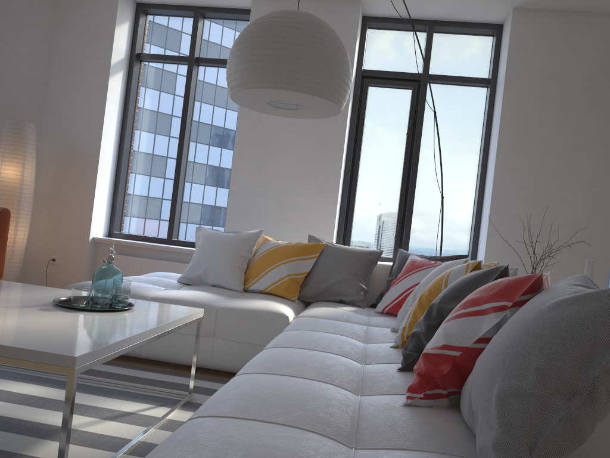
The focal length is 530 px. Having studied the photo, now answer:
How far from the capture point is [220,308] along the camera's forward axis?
2.95 meters

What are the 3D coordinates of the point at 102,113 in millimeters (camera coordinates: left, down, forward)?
(1921, -1095, 5018)

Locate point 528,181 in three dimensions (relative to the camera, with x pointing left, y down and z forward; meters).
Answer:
(-1.89, -0.40, 4.48)

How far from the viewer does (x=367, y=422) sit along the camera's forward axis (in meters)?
1.29

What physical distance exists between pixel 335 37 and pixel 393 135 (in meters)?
2.83

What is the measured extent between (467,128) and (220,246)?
2.75 m

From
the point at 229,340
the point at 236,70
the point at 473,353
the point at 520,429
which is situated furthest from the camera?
the point at 229,340

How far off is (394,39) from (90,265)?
365 centimetres

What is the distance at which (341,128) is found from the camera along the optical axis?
15.4 ft

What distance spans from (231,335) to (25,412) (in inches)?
42.1

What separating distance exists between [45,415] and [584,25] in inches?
189

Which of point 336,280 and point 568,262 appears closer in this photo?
point 336,280

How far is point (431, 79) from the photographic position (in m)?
5.01

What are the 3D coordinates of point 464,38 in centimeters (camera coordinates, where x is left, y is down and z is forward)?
(-152, -181, 504)

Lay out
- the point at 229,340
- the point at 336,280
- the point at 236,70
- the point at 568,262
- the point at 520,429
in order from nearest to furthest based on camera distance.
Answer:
the point at 520,429 → the point at 236,70 → the point at 229,340 → the point at 336,280 → the point at 568,262

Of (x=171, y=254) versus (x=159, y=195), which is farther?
(x=159, y=195)

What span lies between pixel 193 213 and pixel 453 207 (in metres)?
2.56

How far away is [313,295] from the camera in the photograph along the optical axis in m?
3.50

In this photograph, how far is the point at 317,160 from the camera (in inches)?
186

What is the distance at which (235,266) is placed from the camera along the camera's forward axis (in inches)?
140

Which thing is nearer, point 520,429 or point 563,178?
point 520,429

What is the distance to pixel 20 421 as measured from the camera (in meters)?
2.04

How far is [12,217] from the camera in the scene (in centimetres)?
454
